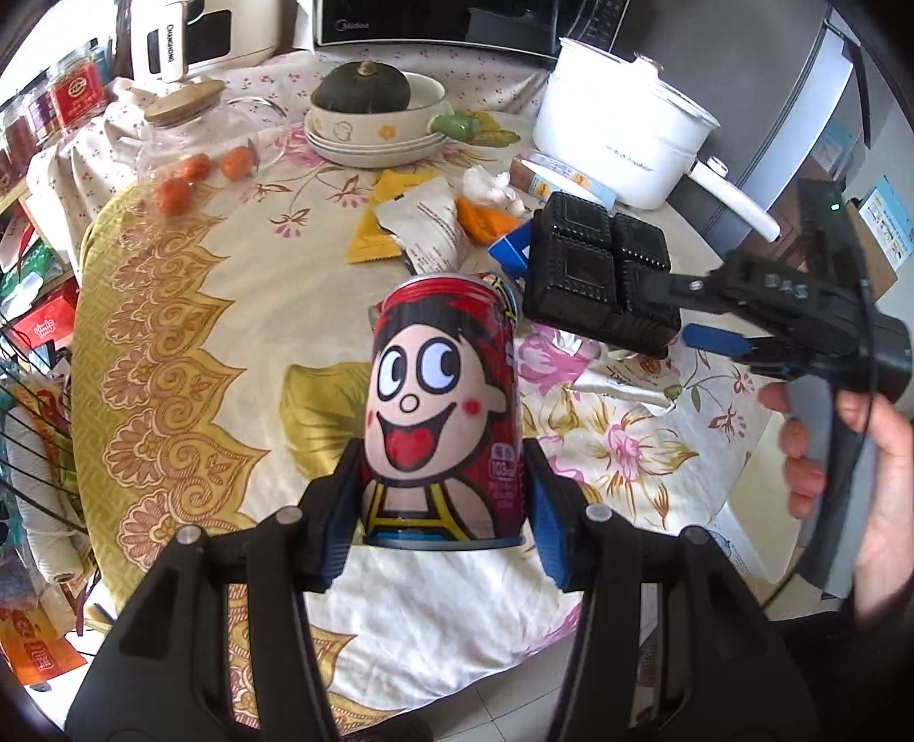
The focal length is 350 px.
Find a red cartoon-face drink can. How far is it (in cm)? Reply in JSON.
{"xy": [443, 434], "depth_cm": 8.7}
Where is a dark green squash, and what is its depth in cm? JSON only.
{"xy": [357, 86], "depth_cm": 25.6}
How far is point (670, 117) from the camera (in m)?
0.246
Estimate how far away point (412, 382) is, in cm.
9.5
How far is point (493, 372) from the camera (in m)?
0.099
